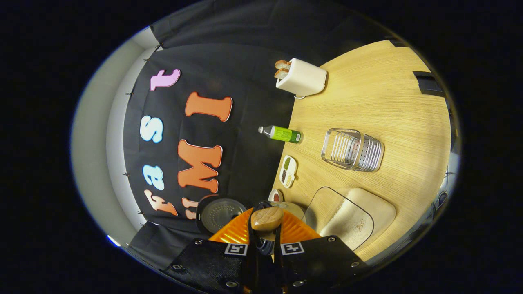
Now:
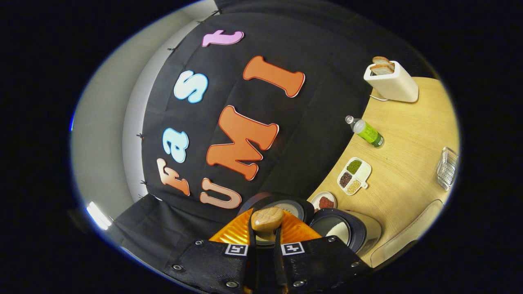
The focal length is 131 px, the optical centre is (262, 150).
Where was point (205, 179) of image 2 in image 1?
[183, 199]
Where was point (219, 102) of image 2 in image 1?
[174, 138]
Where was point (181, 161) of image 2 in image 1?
[162, 189]
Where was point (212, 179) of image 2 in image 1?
[188, 197]
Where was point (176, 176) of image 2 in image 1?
[162, 201]
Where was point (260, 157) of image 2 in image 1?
[216, 173]
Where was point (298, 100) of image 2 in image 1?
[231, 122]
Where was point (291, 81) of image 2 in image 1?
[222, 107]
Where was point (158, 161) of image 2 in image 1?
[145, 192]
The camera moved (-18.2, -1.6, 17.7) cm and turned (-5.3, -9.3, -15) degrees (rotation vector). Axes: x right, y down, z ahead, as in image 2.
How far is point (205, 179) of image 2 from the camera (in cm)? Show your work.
Match in image 1: (183, 199)
Lens distortion: too large to triangulate
Depth: about 79.5 cm
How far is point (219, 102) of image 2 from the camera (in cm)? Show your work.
Match in image 1: (174, 138)
Lens distortion: too large to triangulate
Depth: about 60.1 cm
